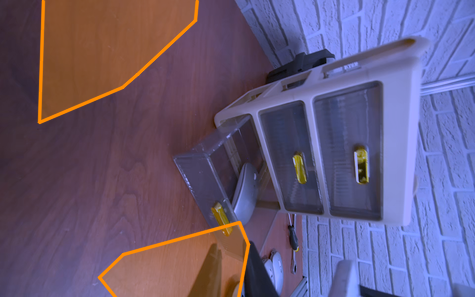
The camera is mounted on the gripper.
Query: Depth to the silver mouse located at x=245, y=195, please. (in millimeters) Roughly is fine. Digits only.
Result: 293
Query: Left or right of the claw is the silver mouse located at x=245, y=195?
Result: right
